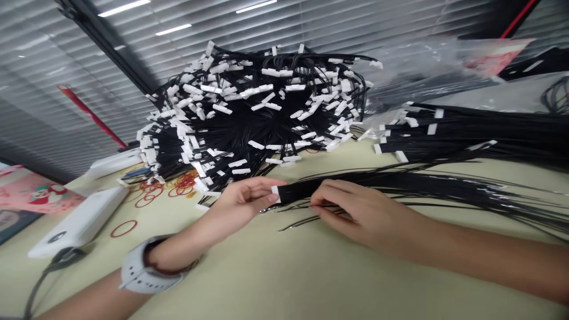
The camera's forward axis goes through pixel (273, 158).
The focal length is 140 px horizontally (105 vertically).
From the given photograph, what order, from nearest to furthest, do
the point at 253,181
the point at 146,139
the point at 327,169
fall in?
1. the point at 253,181
2. the point at 327,169
3. the point at 146,139

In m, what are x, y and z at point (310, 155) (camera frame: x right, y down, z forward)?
(0.080, -0.009, 0.306)

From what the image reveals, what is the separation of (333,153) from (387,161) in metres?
0.092

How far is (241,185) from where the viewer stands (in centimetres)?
17.9

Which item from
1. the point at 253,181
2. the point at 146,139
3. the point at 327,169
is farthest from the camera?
the point at 146,139

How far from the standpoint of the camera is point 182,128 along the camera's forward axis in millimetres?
231

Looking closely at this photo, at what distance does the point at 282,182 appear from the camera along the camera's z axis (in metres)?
0.190

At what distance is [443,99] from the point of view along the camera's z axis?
301mm

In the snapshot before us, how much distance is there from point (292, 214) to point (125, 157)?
0.578 m

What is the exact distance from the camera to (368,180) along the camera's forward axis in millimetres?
210

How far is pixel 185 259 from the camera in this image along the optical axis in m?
0.146

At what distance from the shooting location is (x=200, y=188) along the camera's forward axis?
228 mm

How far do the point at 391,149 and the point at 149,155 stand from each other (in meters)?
0.526

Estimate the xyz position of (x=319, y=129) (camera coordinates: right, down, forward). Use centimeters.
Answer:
(8.9, -7.8, 27.4)

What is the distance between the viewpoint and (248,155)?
0.881 feet

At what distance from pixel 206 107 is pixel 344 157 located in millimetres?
301

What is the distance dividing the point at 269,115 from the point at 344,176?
0.693ft

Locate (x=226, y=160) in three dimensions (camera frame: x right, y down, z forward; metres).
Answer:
(-0.085, 0.004, 0.254)

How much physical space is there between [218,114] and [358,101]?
0.343 m

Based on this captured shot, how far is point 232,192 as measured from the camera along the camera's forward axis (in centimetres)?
17.0

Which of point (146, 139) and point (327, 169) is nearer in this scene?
point (327, 169)

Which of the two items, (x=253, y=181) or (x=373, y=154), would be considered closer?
(x=253, y=181)
